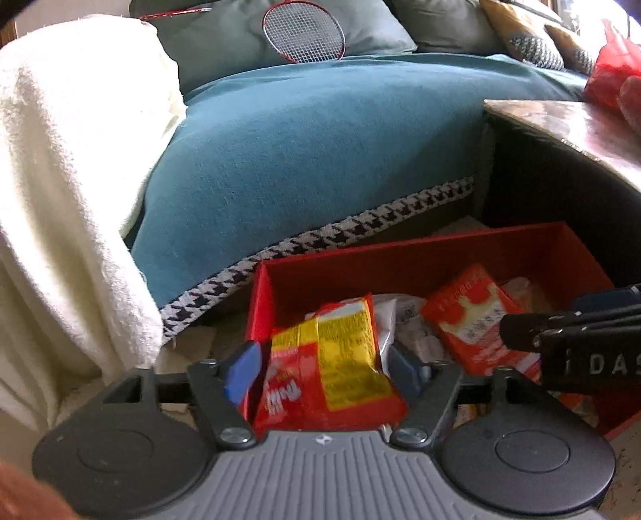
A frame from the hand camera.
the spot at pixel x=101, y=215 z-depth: 5.8 in
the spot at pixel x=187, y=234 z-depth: 7.9 in
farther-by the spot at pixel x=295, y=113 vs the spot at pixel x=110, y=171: 2.3 in
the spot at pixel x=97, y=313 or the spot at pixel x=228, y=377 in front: the spot at pixel x=228, y=377
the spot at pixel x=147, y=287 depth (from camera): 7.5 in
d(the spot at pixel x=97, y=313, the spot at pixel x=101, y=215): 3.1 in
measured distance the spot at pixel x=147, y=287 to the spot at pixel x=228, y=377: 5.3 in
